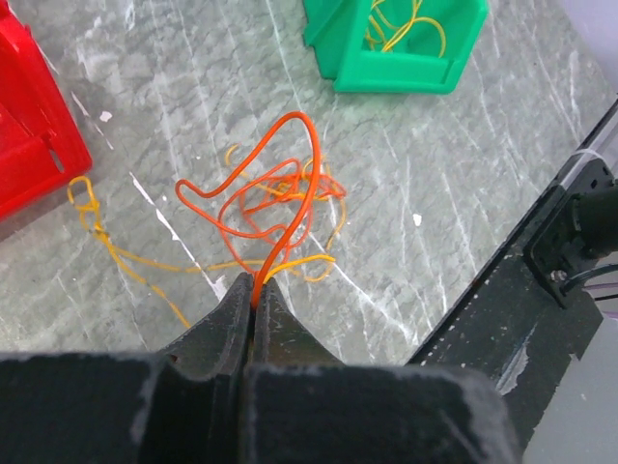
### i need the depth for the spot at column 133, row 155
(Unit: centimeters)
24.8 cm or so.

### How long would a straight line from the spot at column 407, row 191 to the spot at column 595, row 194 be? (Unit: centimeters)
They're about 21.5 cm apart.

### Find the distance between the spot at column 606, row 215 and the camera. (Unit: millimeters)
409 mm.

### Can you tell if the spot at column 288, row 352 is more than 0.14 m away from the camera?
no

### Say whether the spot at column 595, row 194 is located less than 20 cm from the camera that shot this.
no

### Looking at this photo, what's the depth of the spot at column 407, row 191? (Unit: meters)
The camera is 0.351 m from the spot at column 407, row 191.

